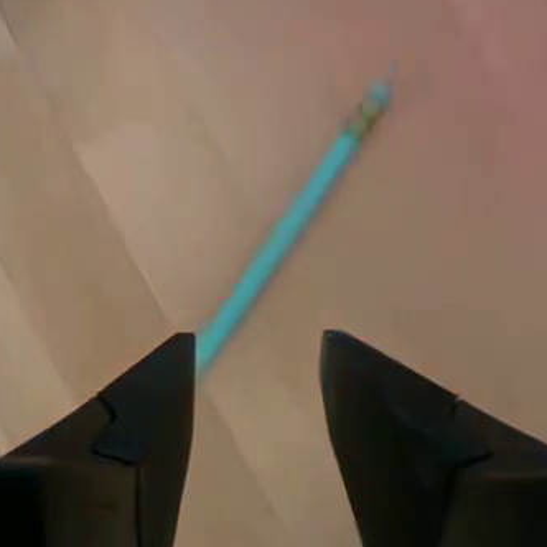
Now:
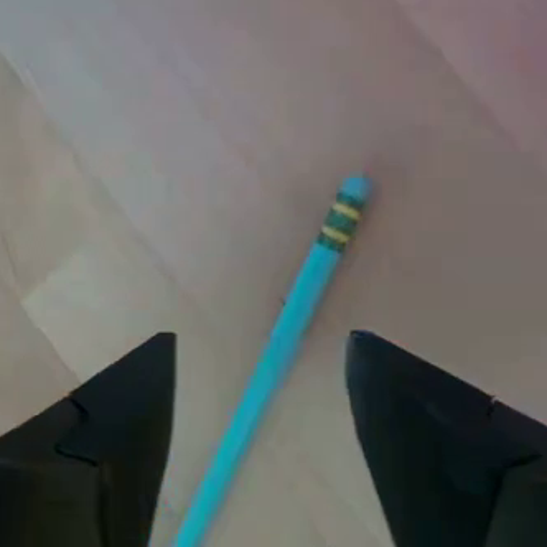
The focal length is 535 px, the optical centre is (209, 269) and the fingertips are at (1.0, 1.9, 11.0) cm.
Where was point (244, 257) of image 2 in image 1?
[279, 138]
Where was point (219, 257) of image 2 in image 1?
[259, 136]
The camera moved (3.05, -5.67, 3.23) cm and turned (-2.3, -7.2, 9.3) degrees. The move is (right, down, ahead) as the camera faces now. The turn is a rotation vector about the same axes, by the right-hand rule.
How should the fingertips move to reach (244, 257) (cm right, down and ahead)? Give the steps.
Match in image 1: (279, 138)
Lens distortion: small
Corrected for the turn = (279, 138) rotated by (2.3, 7.2, -9.3) degrees = (325, 96)
Disparity in y = 96 - 257 = -161 px
Pixels from centre = 96 - 269 = -173 px
Depth = (focal length × move down - pixels from centre × move ahead) / disparity = (535 × (-5.67) - (-173) × 3.23) / (-161) = (-3033.45 - (-558.79)) / (-161) = -2474.66 / (-161) = 15.4 cm
Right of the camera = (x - centre x) × depth / focal length = (244 - 209) × 15.4 / 535 = 1.0 cm
Down from the camera = (y - centre y) × depth / focal length = (257 - 269) × 15.4 / 535 = -0.3 cm
From the fingertips = (right, down, depth) - fingertips = (1.0, -0.3, 15.4) - (1.0, 1.9, 11.0) = (0.0, -2.2, 4.4) cm
Between the fingers? no
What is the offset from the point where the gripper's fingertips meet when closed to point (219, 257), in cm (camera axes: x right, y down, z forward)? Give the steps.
Match in image 1: (259, 136)
Lens distortion: small
Corrected for the turn = (259, 136) rotated by (2.3, 7.2, -9.3) degrees = (304, 98)
Disparity in y = 98 - 257 = -159 px
Pixels from centre = 98 - 269 = -171 px
Depth = (focal length × move down - pixels from centre × move ahead) / disparity = (535 × (-5.67) - (-171) × 3.23) / (-159) = (-3033.45 - (-552.33)) / (-159) = -2481.12 / (-159) = 15.6 cm
Right of the camera = (x - centre x) × depth / focal length = (219 - 209) × 15.6 / 535 = 0.3 cm
Down from the camera = (y - centre y) × depth / focal length = (257 - 269) × 15.6 / 535 = -0.3 cm
From the fingertips = (right, down, depth) - fingertips = (0.3, -0.3, 15.6) - (1.0, 1.9, 11.0) = (-0.7, -2.2, 4.6) cm
Between the fingers? no
